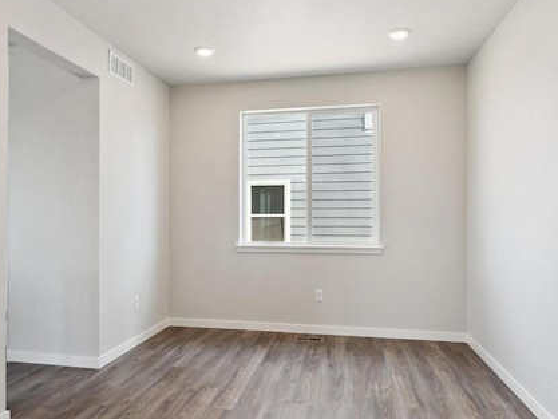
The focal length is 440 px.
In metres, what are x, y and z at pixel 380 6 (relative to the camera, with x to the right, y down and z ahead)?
(0.68, -1.37, 2.97)

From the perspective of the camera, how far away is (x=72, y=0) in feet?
9.16

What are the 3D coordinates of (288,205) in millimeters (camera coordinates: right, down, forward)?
(92, -43, 4627)

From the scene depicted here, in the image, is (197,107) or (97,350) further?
(197,107)

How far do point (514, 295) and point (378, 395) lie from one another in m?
1.14

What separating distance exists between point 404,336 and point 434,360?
0.64 metres

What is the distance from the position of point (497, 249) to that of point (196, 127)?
3100 millimetres

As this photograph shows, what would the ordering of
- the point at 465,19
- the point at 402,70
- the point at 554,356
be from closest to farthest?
the point at 554,356
the point at 465,19
the point at 402,70

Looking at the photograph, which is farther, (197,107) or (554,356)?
(197,107)

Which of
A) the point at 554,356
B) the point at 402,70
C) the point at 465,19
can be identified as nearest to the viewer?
the point at 554,356

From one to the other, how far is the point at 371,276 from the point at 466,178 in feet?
4.22

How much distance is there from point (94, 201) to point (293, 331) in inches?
91.7

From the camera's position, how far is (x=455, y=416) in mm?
2618

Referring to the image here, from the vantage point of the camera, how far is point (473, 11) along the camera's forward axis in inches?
121

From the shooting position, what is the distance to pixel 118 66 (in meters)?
3.64

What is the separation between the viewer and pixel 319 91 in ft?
14.7

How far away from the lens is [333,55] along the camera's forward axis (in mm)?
3889

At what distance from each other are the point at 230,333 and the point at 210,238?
1006 mm

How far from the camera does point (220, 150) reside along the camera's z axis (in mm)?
4643

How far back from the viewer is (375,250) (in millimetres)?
4334

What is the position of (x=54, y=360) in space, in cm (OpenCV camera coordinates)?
(-181, 121, 343)

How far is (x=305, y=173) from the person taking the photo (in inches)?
181

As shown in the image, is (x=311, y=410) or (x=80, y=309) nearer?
(x=311, y=410)
